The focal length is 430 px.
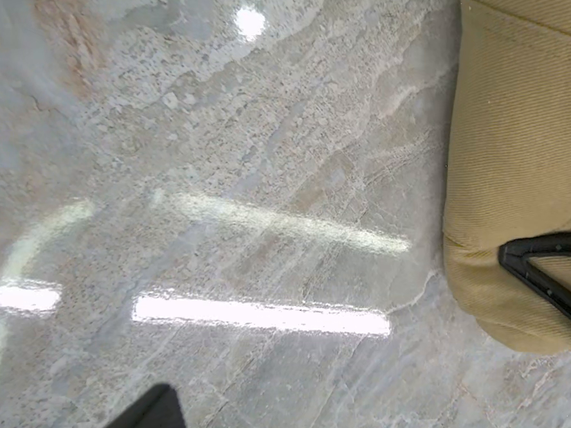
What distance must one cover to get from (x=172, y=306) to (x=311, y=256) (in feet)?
0.230

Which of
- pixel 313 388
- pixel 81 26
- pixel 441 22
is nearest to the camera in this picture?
pixel 81 26

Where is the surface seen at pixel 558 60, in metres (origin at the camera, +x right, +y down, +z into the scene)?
(0.114, -0.060, 0.156)

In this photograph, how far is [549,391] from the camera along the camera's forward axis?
0.331 m

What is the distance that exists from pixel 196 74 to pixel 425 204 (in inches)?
5.55

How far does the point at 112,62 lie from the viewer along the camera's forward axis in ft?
0.629

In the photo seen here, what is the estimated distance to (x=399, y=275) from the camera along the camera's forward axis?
0.259m

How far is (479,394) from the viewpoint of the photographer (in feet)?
1.018

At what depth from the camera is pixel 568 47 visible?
15.3 centimetres

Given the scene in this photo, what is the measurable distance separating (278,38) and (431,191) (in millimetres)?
119

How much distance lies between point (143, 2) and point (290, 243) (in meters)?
0.124

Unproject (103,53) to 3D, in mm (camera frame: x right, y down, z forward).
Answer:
(-71, -62, 190)

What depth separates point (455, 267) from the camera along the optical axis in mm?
244

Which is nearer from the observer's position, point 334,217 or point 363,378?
point 334,217

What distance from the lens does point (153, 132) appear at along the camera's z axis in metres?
0.204

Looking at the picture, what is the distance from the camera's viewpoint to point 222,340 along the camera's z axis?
24.6cm

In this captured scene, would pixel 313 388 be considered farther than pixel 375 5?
Yes

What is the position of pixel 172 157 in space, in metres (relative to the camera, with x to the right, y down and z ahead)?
(-0.048, -0.025, 0.209)

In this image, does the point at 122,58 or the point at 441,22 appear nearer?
the point at 122,58

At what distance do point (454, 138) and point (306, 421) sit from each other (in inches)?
7.04

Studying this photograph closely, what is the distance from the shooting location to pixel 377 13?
0.672 ft

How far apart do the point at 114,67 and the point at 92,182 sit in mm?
47

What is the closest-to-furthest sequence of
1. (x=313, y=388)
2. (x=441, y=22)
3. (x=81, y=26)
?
1. (x=81, y=26)
2. (x=441, y=22)
3. (x=313, y=388)
